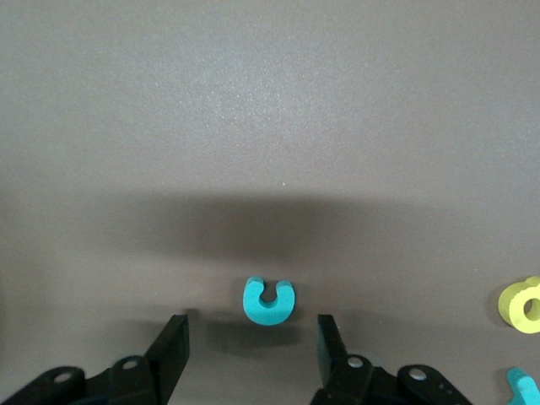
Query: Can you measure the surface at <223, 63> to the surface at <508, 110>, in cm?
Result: 13.4 cm
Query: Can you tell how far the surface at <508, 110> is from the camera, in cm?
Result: 15.2 cm
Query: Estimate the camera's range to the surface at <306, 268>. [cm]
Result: 15.9 cm
